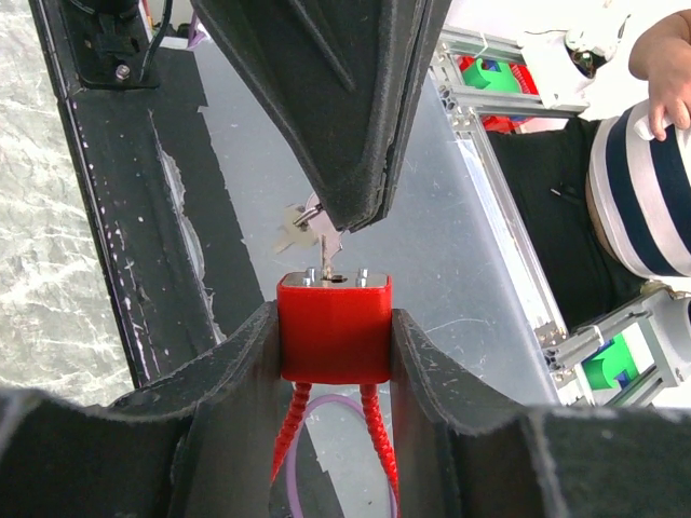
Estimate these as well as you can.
**What depth would a depth sensor at the camera report for the spot at pixel (558, 98) in inches?**
Approx. 33.7 inches

**Please report the distance between the lens and the spot at pixel (404, 41). Answer in inches.**
Approx. 4.3 inches

**Which is farther away in this picture, the spot at pixel (417, 79) or the spot at pixel (424, 322)?**
The spot at pixel (424, 322)

**Check if the spot at pixel (133, 331) is closer to camera than the spot at pixel (556, 163). Return a boolean.**
True

**Calculate the distance from the spot at pixel (424, 322) to the spot at pixel (556, 163). Answer in inches.**
Approx. 24.3 inches

**Need depth of the spot at pixel (15, 140) from the camera. Answer in inches.**
Approx. 15.0 inches

